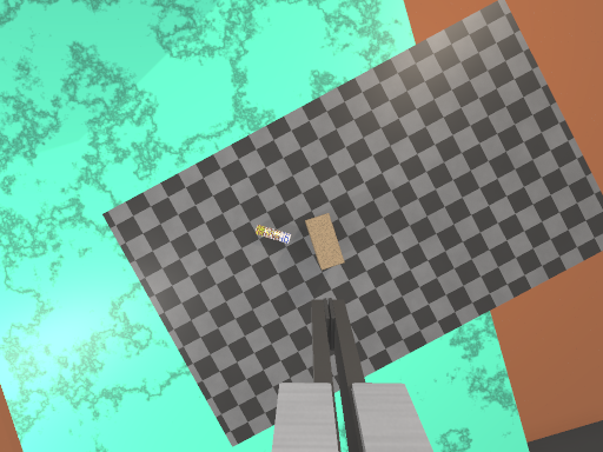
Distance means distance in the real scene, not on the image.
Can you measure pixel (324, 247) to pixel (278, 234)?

around 0.073 meters

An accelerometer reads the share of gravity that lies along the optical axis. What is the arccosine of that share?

around 1 deg

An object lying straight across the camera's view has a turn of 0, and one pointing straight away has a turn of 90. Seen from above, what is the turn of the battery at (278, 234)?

around 17 deg

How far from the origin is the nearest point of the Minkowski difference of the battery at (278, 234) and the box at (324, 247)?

around 0.025 meters

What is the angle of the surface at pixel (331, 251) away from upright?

around 90 deg

